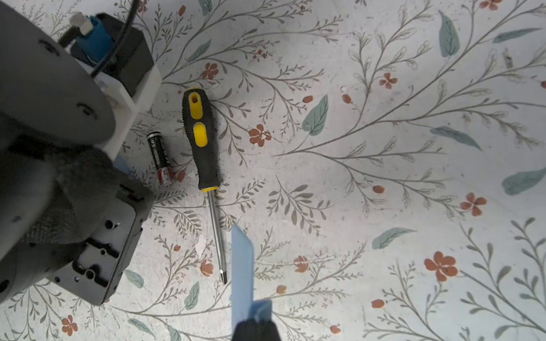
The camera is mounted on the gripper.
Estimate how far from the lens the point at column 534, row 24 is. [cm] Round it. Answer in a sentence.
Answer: The point at column 534, row 24 has a depth from the camera of 22 cm.
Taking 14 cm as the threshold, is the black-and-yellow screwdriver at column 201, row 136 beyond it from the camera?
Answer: yes
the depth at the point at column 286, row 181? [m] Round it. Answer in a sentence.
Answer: Along the camera's viewing axis, the point at column 286, row 181 is 0.24 m out.
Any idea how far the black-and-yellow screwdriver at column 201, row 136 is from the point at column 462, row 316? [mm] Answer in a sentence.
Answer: The distance from the black-and-yellow screwdriver at column 201, row 136 to the point at column 462, row 316 is 227 mm.
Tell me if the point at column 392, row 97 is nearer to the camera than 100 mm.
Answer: no
